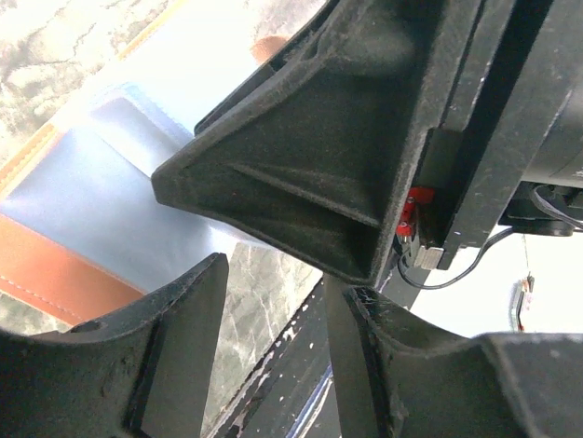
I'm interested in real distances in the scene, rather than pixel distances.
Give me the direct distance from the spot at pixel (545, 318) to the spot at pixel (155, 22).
About 95.4 centimetres.
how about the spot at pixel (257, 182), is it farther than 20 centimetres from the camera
No.
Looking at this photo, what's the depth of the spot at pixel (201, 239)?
About 19.1 centimetres.
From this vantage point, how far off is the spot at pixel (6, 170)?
About 13.4 centimetres.
